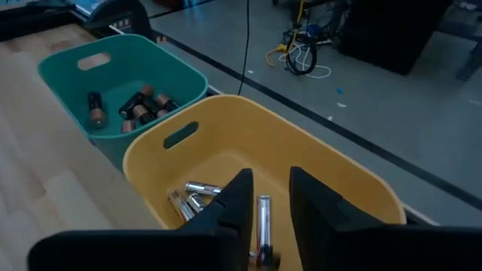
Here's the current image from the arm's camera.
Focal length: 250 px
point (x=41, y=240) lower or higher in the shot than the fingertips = lower
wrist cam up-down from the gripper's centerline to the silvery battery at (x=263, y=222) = down: 5.6 centimetres
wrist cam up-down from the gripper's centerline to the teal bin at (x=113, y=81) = up: 1.6 centimetres
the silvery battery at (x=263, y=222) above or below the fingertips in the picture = below
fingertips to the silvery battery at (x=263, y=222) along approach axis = 3.8 centimetres
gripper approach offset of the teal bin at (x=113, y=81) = 18.8 centimetres
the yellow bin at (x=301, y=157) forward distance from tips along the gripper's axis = 6.1 centimetres
